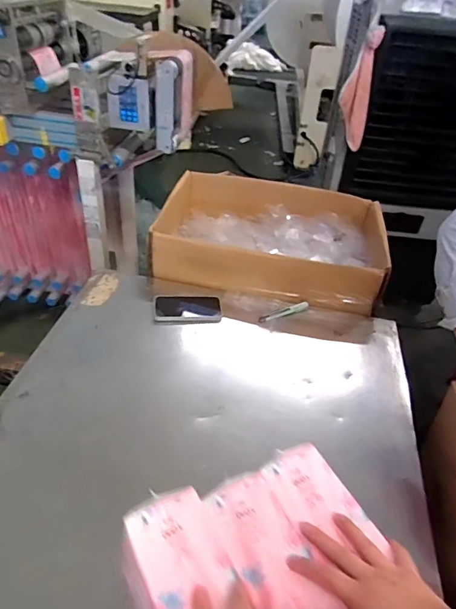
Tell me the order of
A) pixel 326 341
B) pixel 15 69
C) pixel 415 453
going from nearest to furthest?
1. pixel 415 453
2. pixel 326 341
3. pixel 15 69

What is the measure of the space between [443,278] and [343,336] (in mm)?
336

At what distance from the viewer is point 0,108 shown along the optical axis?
4.248 feet

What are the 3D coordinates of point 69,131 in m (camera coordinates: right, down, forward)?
(-0.487, -0.531, 1.349)

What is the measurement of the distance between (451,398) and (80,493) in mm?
632

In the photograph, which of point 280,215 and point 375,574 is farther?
point 280,215

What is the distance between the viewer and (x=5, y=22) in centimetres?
111.5

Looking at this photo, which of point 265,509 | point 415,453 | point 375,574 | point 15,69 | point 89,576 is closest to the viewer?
point 375,574

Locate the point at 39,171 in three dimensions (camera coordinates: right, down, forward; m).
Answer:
(-0.637, -0.448, 1.484)

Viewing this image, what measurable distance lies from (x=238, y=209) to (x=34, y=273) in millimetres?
953

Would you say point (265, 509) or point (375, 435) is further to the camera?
point (375, 435)

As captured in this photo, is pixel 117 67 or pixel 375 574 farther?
pixel 117 67

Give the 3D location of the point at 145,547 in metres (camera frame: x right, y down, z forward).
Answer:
(-0.088, 0.258, 0.468)

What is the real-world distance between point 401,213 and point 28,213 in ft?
5.31

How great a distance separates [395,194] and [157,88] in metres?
1.27

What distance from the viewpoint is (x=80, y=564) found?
58.1 centimetres

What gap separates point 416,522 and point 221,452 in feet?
1.11

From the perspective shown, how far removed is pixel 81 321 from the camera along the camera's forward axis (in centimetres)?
90.8

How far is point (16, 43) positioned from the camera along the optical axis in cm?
118.0

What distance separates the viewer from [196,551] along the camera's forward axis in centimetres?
47.4

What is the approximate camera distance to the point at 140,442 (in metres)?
0.70

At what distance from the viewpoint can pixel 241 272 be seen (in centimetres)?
105.1

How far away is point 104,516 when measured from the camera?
0.61 meters
